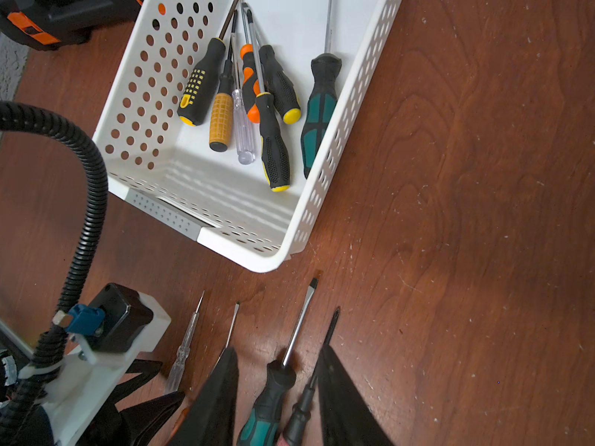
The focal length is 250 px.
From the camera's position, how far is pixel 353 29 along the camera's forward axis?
239 millimetres

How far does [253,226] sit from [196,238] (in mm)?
81

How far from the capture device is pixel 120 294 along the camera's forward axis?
0.558 ft

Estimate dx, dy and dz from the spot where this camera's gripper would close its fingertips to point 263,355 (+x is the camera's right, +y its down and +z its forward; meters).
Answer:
(-0.024, 0.069, 0.143)

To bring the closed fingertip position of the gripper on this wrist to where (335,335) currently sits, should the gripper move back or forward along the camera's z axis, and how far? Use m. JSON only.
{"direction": "forward", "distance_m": 0.127}

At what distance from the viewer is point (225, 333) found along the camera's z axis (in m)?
0.25

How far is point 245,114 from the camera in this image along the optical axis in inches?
9.96

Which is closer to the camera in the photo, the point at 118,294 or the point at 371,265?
the point at 118,294

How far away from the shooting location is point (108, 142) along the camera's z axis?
0.727 ft

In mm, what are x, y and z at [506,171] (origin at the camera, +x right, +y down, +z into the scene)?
(155, -36, 199)

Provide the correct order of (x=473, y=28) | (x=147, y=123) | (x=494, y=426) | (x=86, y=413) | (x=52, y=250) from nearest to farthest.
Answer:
1. (x=86, y=413)
2. (x=494, y=426)
3. (x=473, y=28)
4. (x=147, y=123)
5. (x=52, y=250)

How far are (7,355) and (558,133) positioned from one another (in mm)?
645

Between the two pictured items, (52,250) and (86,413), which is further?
(52,250)

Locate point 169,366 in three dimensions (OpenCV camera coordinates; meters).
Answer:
(-0.139, 0.145, 0.264)

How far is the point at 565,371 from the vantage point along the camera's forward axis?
0.18 m

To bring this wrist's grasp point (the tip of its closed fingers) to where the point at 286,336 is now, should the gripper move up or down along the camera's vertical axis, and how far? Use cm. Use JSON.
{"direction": "down", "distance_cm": 4.9}

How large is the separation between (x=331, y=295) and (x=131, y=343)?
160 millimetres

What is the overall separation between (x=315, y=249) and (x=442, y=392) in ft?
0.45

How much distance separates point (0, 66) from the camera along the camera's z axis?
1.432ft

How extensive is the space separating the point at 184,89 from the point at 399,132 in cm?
23.3

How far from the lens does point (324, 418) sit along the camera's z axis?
0.08 metres

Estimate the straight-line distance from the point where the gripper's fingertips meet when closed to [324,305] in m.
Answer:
0.14

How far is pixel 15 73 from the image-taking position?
0.46 meters

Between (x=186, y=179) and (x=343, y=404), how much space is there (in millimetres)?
267

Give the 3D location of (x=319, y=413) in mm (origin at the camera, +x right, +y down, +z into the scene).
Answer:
(18, 153, 220)

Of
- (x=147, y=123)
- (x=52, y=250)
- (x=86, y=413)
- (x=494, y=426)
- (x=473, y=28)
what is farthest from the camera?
(x=52, y=250)
